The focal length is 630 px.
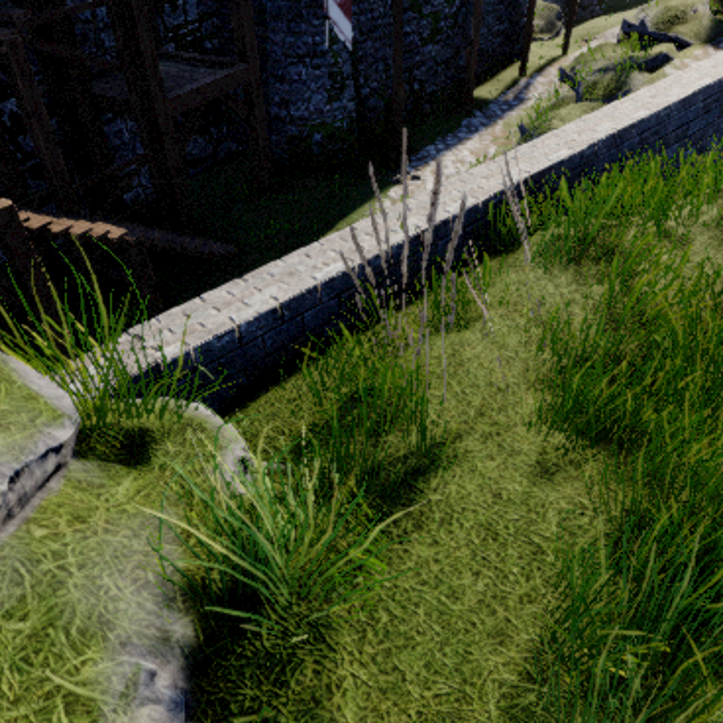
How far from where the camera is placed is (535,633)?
2231 mm

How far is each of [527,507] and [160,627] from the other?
172 centimetres

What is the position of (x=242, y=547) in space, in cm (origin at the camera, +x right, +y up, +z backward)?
(-49, -77, -250)

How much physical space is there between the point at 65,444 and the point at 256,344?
2.04m

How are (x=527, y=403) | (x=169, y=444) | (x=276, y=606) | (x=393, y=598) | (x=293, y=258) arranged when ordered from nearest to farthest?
(x=276, y=606)
(x=393, y=598)
(x=169, y=444)
(x=527, y=403)
(x=293, y=258)

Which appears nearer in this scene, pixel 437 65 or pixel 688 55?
pixel 688 55

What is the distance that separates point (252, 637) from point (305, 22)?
1745 cm

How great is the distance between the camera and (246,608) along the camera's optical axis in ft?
7.96

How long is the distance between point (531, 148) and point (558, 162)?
0.39 metres

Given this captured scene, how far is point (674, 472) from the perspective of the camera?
9.83 ft

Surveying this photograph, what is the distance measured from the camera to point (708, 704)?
198 cm

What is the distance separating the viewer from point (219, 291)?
15.4 feet

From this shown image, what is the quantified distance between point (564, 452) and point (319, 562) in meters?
1.39

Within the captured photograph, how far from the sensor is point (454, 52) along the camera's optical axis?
2291cm

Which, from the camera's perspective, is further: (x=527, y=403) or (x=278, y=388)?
(x=278, y=388)

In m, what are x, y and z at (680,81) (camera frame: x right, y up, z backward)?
(3.81, 3.26, -8.24)

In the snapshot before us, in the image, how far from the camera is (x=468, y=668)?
2.29 metres

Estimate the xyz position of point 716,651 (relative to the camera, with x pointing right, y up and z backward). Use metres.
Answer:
(1.29, -1.06, -2.20)

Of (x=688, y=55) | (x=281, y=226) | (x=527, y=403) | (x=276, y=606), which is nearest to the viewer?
(x=276, y=606)

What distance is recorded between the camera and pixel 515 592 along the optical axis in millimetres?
2560

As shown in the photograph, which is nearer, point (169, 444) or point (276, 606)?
point (276, 606)

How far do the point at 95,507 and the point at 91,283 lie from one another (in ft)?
38.5

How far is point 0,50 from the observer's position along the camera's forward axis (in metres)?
10.6
